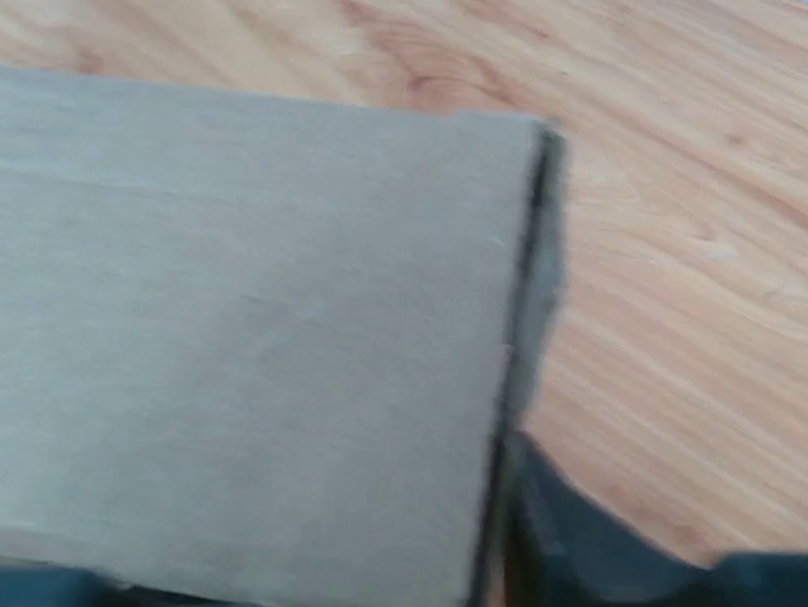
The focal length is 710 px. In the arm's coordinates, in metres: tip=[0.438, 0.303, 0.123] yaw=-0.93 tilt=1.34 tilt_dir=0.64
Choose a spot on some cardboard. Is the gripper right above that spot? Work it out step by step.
Cardboard: pixel (149, 312)
Spot straight below the gripper: (408, 452)
Gap right in the image ≈ -0.037 m
Gap up in the image ≈ 0.005 m
Image right, in the arm's axes = (cos(yaw), sin(yaw)) = (cos(-0.93), sin(-0.93)) = (0.598, -0.802)
Image up, in the arm's axes = (-sin(yaw), cos(yaw)) = (0.802, 0.598)
Move = gap right × image right + gap up × image up = -0.037 × (0.598, -0.802) + 0.005 × (0.802, 0.598) = (-0.018, 0.033) m
Target = tip + move = (0.438, 0.303) + (-0.018, 0.033) = (0.420, 0.336) m
Distance to move = √((-0.018)² + 0.033²) = 0.038 m
Lined up (within 0.02 m)? 0.038 ≥ 0.02, so no
